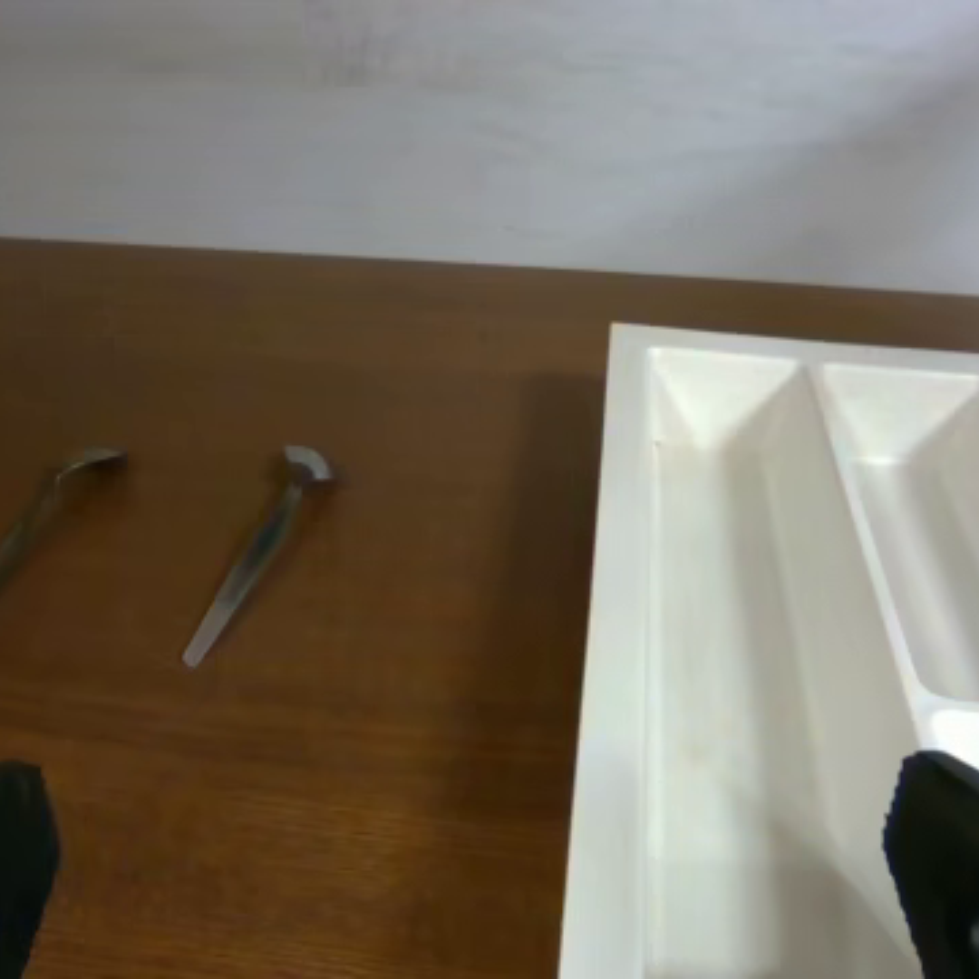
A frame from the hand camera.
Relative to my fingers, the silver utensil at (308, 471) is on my left.
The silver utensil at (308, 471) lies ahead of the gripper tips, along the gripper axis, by 302 mm.
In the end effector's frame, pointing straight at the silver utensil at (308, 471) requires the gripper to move down.
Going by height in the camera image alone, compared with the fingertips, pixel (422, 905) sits lower.
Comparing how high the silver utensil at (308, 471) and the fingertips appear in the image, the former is higher.
